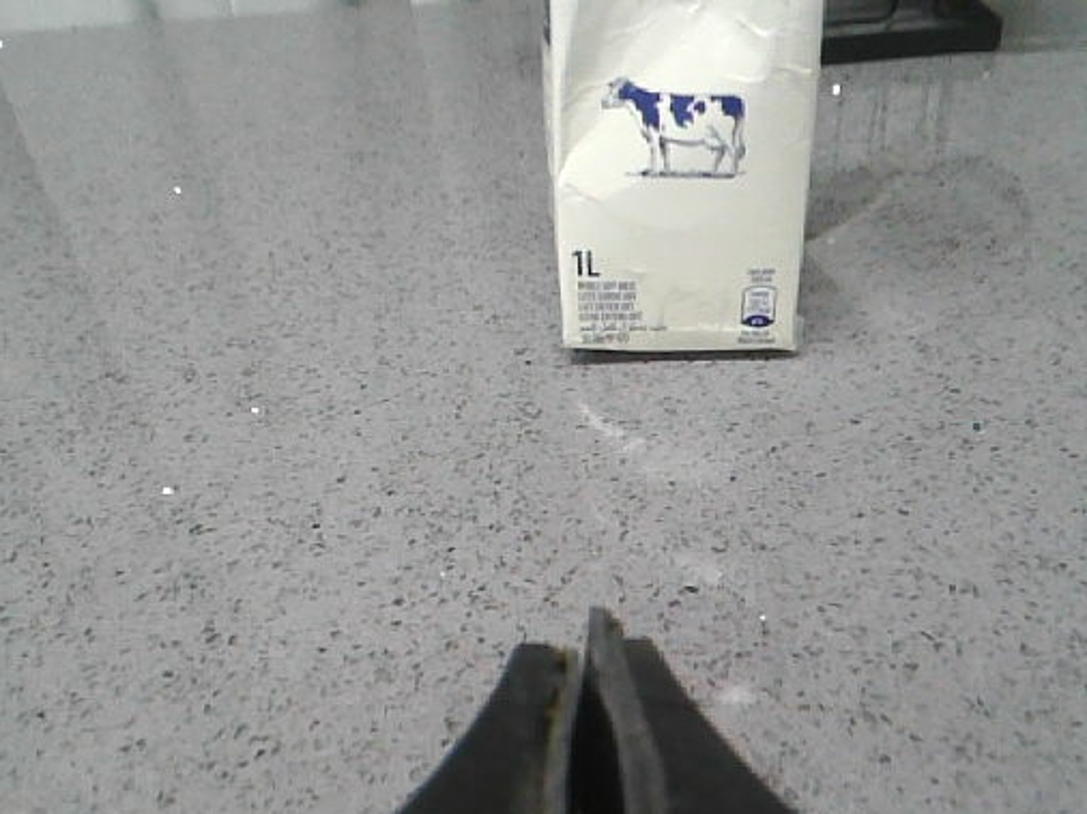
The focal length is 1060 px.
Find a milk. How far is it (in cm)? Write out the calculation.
Pixel: (679, 102)
Edges: (553, 175), (806, 175)
Span in pixels = 806 − 553 = 253 px
Actual span ≈ 7.0 cm
Depth = focal length × actual span / span in pixels = 1060 × 7.0 / 253 = 29.3 cm
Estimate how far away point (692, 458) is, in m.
0.298
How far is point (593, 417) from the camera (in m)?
0.317
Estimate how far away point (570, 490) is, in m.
0.291
